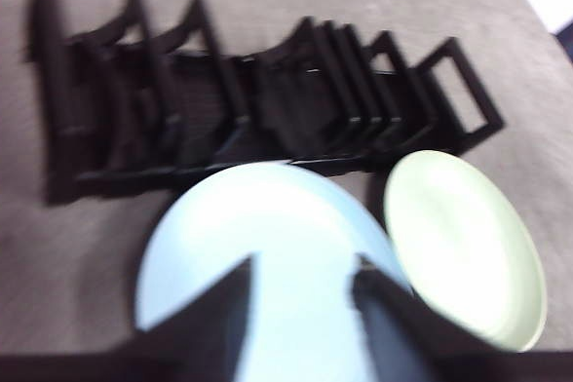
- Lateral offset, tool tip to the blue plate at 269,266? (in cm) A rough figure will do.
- 3 cm to the left
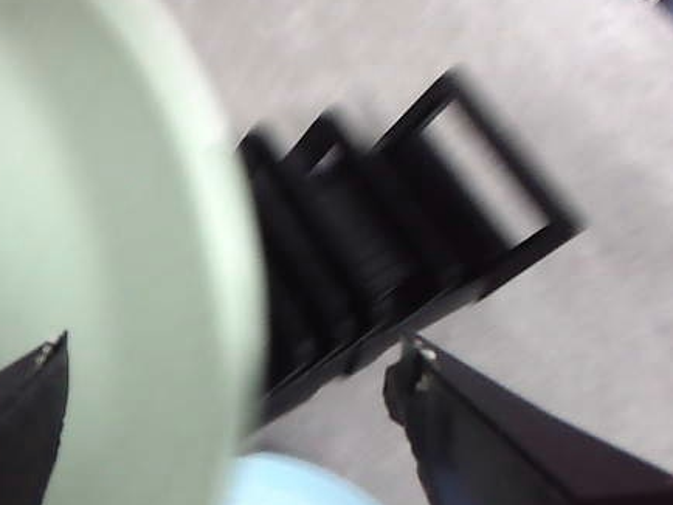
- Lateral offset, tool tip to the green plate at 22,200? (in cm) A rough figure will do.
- 6 cm to the left
